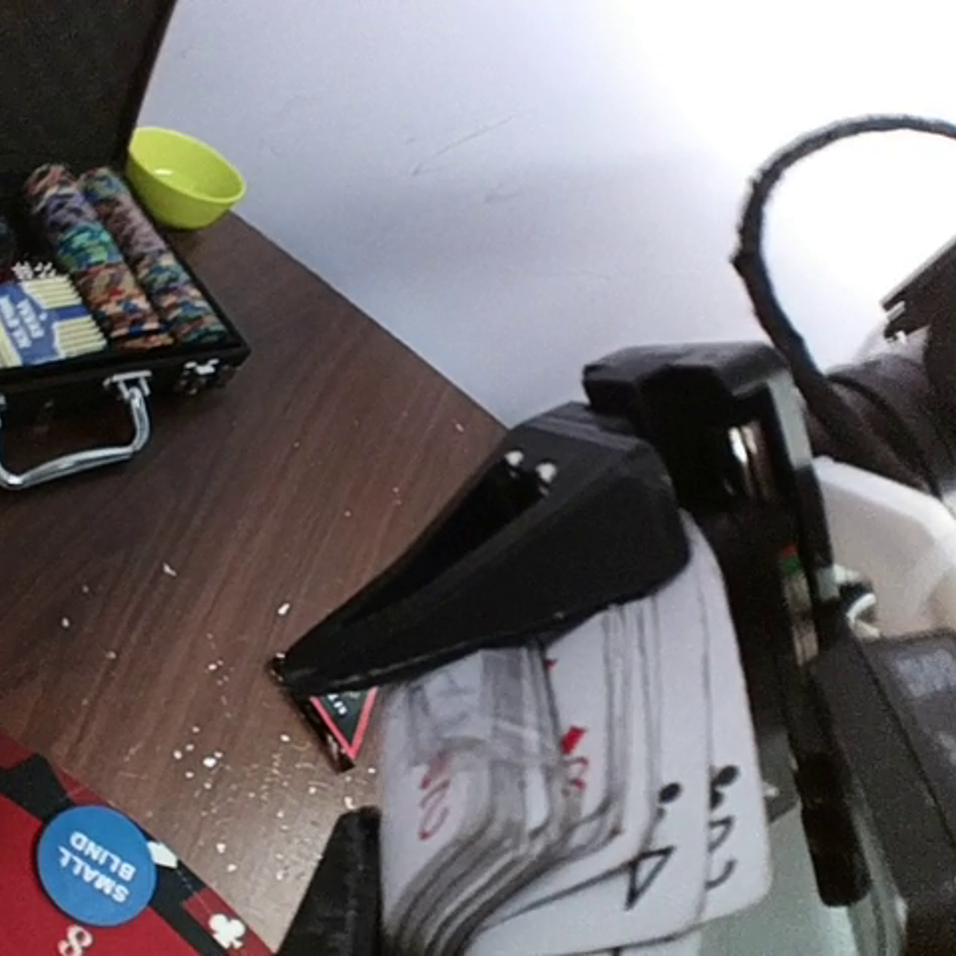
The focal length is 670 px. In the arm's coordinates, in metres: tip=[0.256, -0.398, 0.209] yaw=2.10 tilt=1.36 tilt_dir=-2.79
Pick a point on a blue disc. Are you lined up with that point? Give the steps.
Blue disc: at (96, 867)
Spot straight below the gripper: (434, 840)
Gap right in the image ≈ -0.015 m
Gap up in the image ≈ 0.028 m (measured in the arm's xy plane; from this camera angle, the point appears below the landing spot)
Image right, in the arm's axes = (cos(yaw), sin(yaw)) = (cos(2.10), sin(2.10)) = (-0.505, 0.863)
Image up, in the arm's axes = (-sin(yaw), cos(yaw)) = (-0.863, -0.505)
Move = gap right × image right + gap up × image up = -0.015 × (-0.505, 0.863) + 0.028 × (-0.863, -0.505) = (-0.017, -0.027) m
Target = tip + move = (0.256, -0.398) + (-0.017, -0.027) = (0.239, -0.425) m
Length of the move = √((-0.017)² + (-0.027)²) = 0.032 m
Lined up (within 0.02 m)? 0.032 ≥ 0.02, so no
